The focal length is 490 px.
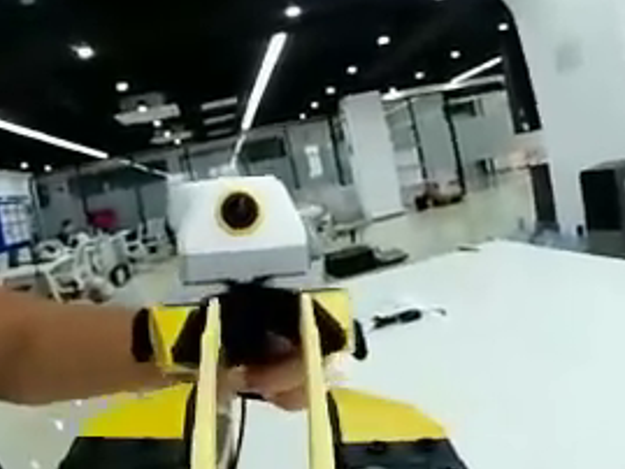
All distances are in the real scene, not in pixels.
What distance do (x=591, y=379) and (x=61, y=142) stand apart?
5.676m

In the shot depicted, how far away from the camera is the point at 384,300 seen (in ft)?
5.216

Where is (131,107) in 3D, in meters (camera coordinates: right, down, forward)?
(-1.921, -1.328, 4.846)

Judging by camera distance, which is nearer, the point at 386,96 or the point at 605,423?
the point at 605,423

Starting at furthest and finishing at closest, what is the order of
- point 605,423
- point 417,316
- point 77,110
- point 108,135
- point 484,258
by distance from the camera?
1. point 108,135
2. point 77,110
3. point 484,258
4. point 417,316
5. point 605,423

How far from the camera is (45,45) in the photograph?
3335mm

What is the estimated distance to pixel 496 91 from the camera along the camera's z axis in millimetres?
5497

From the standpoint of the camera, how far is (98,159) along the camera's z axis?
5476mm

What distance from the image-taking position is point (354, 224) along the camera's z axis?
5761mm

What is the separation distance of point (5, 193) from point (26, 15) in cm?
327.3

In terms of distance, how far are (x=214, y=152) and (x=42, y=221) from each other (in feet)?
7.857

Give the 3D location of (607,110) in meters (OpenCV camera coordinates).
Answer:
(1.885, -0.719, 2.632)

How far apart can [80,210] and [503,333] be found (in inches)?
219.49

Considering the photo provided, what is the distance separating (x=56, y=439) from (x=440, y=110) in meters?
5.143

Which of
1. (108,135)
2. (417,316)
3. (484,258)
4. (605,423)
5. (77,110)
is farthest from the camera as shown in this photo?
(108,135)

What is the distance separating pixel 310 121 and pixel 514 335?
484.9 cm

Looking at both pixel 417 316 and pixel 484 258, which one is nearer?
pixel 417 316

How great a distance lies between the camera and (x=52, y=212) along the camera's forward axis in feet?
18.140

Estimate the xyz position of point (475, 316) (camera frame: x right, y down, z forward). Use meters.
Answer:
(0.432, 0.225, 1.249)

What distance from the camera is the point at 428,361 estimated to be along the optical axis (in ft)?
3.451

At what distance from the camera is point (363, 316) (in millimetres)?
1466

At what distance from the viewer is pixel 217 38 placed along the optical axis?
13.102 ft

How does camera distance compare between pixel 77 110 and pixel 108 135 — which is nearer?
pixel 77 110
